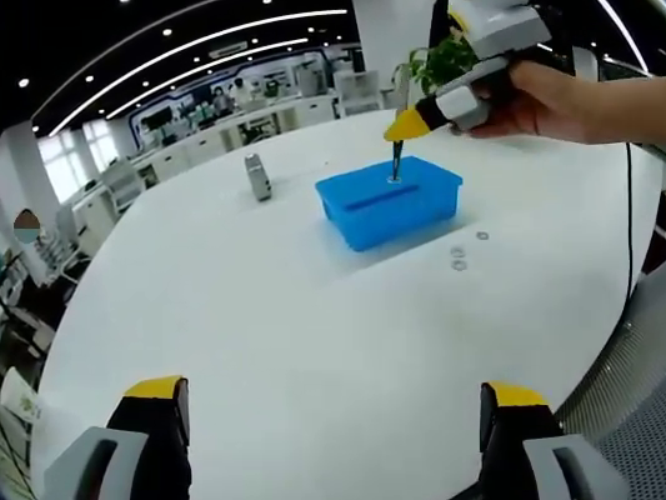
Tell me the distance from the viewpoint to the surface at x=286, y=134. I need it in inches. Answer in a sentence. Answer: From the viewpoint of this photo, the surface at x=286, y=134 is 38.8 inches away.
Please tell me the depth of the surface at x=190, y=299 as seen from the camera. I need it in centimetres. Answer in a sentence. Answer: The surface at x=190, y=299 appears at a camera distance of 29.4 centimetres.
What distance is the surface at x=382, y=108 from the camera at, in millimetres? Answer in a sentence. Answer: The estimated depth of the surface at x=382, y=108 from the camera is 2582 millimetres.
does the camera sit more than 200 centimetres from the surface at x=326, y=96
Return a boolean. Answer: True
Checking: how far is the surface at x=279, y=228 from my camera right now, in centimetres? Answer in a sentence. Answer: Relative to the camera, the surface at x=279, y=228 sits at a depth of 38.4 centimetres.
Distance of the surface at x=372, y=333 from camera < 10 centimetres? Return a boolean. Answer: False
